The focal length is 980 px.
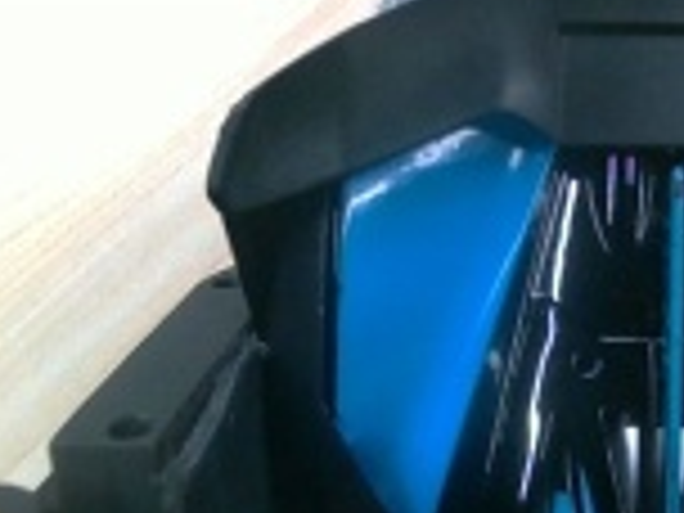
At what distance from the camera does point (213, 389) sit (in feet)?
0.249

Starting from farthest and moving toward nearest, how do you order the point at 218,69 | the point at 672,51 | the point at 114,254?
the point at 218,69 > the point at 114,254 > the point at 672,51

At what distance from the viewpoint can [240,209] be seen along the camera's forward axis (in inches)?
3.05

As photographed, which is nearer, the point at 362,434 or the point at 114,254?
the point at 362,434

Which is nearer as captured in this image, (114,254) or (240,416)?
(240,416)

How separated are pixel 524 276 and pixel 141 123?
19.1cm

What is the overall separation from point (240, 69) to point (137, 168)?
0.117 ft

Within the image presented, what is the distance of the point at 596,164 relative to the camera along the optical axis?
0.070 m

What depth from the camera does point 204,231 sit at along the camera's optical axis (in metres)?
0.234

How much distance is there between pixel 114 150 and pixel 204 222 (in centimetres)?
3.1

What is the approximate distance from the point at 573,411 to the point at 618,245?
0.043ft

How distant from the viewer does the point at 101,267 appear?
0.234 m

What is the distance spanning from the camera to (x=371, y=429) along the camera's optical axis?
76 mm

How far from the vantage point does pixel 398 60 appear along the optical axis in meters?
0.071

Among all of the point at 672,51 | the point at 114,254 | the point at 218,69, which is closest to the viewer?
the point at 672,51

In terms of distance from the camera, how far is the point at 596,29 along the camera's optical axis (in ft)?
0.219

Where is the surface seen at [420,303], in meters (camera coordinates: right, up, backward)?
(0.006, -0.004, -0.074)

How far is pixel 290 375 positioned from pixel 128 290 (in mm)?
157

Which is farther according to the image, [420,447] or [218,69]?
[218,69]

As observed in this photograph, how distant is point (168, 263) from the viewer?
0.232m

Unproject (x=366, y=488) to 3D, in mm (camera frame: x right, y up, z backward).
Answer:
(2, -18, -76)

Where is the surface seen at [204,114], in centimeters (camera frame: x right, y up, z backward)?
(-3.2, 3.5, -24.9)
